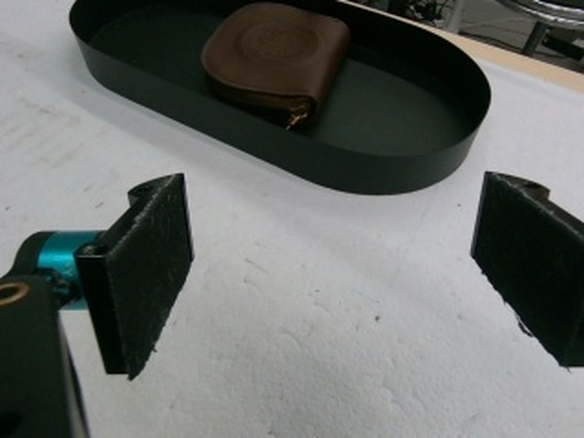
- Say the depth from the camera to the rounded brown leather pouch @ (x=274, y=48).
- 10.1 in
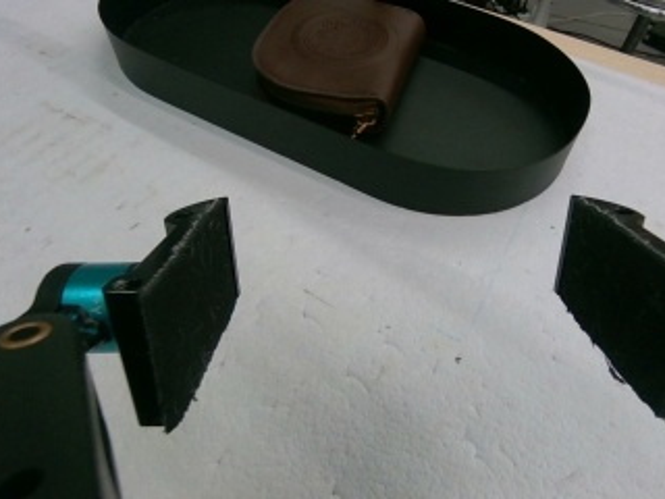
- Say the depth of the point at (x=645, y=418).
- 6.0 in
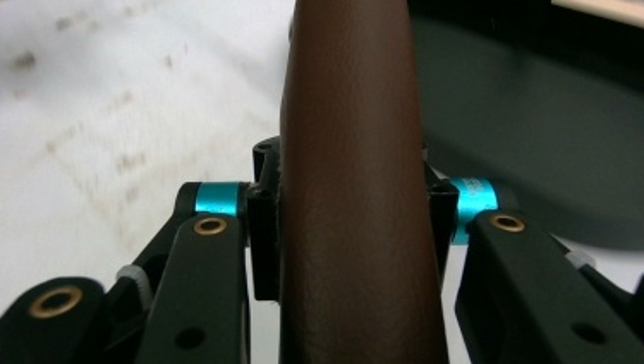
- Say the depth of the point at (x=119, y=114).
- 11.5 in
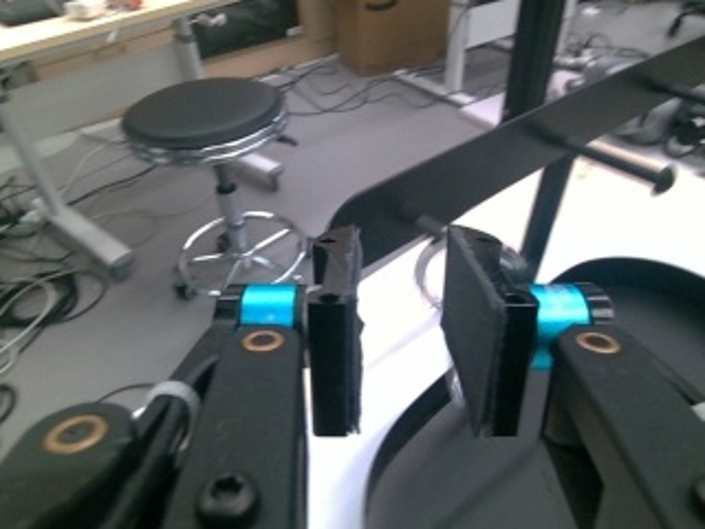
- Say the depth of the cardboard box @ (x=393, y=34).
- 90.4 in
